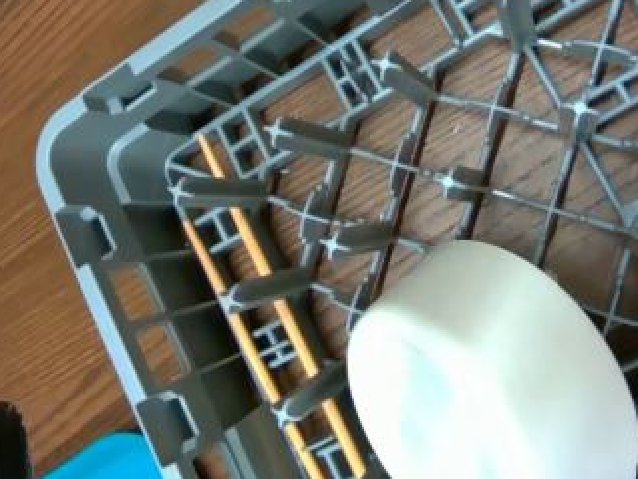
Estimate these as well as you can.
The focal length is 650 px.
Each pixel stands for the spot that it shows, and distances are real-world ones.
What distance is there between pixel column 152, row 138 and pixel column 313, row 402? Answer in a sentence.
A straight line from pixel column 152, row 138 to pixel column 313, row 402 would be 159 millimeters long.

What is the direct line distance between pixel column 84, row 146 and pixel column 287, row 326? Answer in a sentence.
Going straight from pixel column 84, row 146 to pixel column 287, row 326 covers 134 millimeters.

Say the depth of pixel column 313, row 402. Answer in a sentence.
From where the picture was taken, pixel column 313, row 402 is about 304 millimeters away.

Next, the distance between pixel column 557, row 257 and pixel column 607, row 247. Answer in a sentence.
The distance of pixel column 557, row 257 from pixel column 607, row 247 is about 23 millimeters.

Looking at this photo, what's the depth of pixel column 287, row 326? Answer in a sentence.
The estimated depth of pixel column 287, row 326 from the camera is 334 millimeters.

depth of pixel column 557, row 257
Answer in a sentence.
The range from the camera to pixel column 557, row 257 is 307 millimeters.

